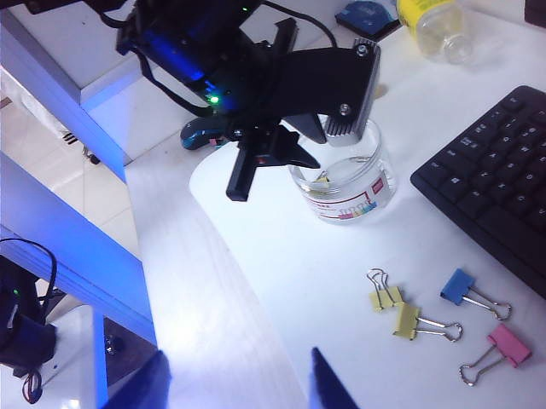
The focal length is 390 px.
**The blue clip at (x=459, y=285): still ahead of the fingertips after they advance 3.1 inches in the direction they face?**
Yes

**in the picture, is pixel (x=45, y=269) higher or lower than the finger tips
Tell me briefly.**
Pixel (x=45, y=269) is higher in the picture.

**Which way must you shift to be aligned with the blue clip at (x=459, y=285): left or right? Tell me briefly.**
My answer: right.

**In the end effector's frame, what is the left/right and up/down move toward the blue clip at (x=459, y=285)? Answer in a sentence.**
Shift 6.0 inches right and 5.5 inches down.

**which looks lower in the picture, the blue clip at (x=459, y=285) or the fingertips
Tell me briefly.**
In the picture, the fingertips appear lower than the blue clip at (x=459, y=285).

